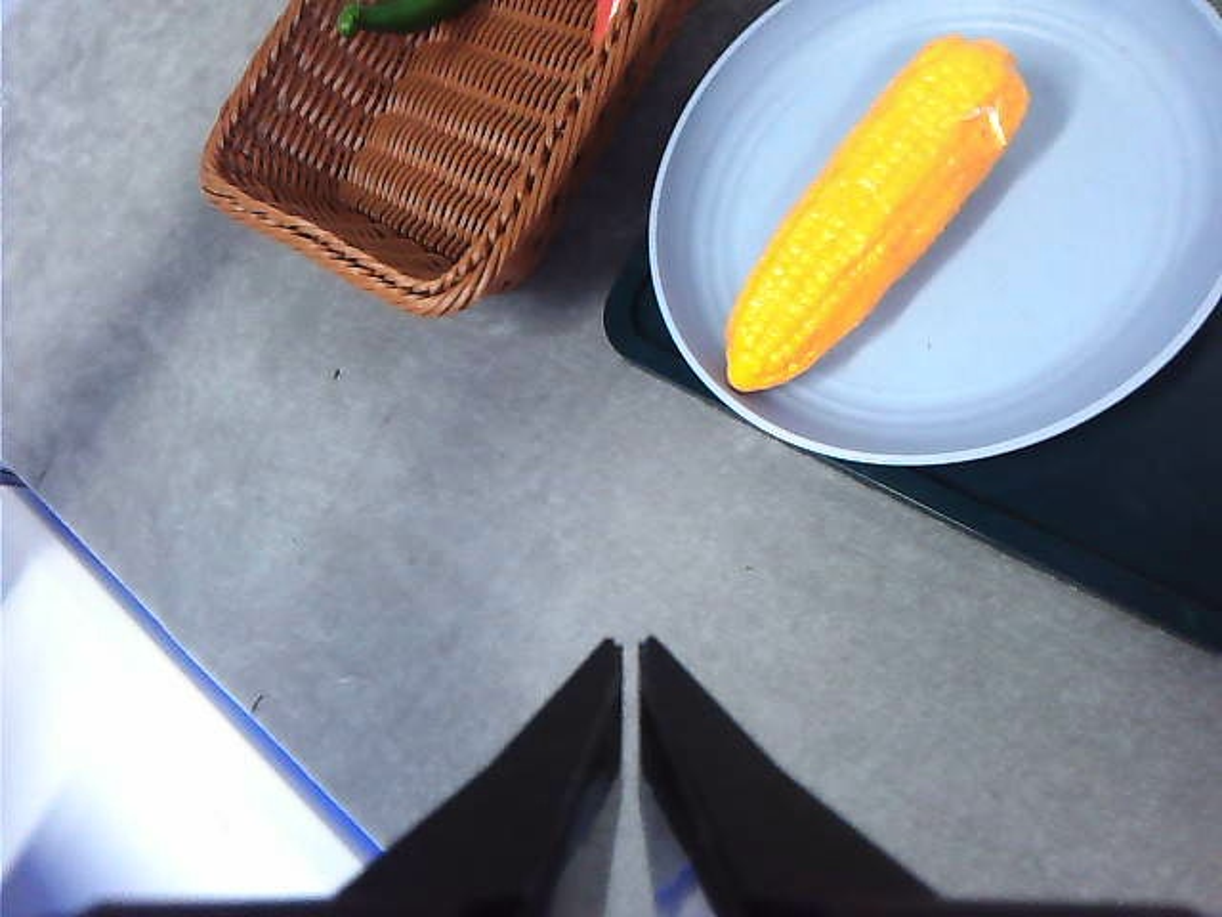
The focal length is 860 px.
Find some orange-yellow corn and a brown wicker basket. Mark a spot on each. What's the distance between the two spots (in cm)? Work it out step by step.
Orange-yellow corn: pixel (873, 201), depth: about 27.9 cm
Brown wicker basket: pixel (449, 144), depth: about 41.4 cm
Gap across the image: about 17.8 cm
Depth gap = 41.4 - 27.9 = 13.5 cm
Straight-line distance = sqrt(gap across the image^2 + depth gap^2) = sqrt(17.8^2 + 13.5^2) = 22.3 cm
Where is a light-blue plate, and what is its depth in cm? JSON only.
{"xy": [1070, 287], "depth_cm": 28.9}
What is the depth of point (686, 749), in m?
0.087
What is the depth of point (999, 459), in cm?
28.7
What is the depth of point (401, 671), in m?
0.360
